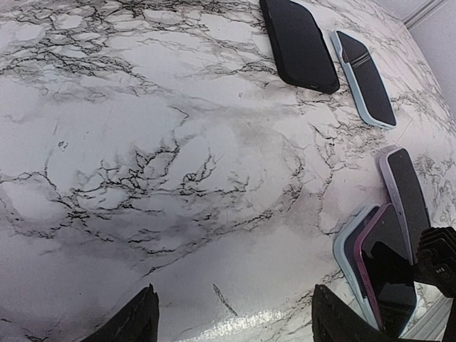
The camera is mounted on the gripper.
[request] distance left right from fingers to the phone case @ x=363, y=110 (mm)?
[reply] Right by 149 mm
[request] Give the depth of the phone case @ x=363, y=110 relative to the camera. (Unit: mm)
[reply] 242 mm
[request] Would the jaws have to travel up or down in the wrist-cam image to be aimed directly at the phone case @ x=363, y=110?
[reply] Up
